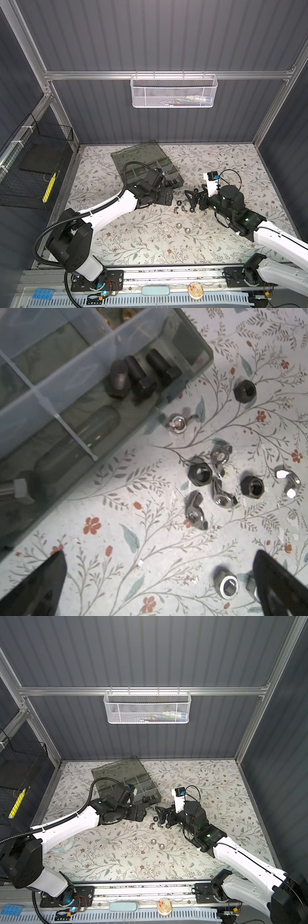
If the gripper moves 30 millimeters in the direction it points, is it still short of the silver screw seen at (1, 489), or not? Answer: Yes.
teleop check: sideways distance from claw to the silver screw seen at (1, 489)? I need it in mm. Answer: Looks like 127 millimeters to the left.
